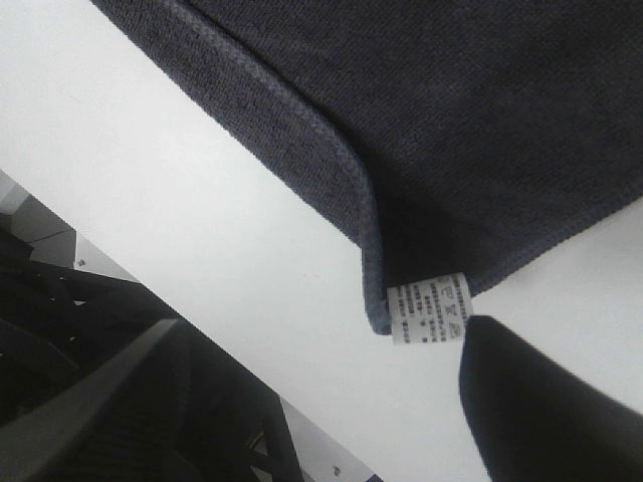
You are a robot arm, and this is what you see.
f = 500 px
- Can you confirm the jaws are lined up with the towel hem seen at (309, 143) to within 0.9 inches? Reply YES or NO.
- NO.
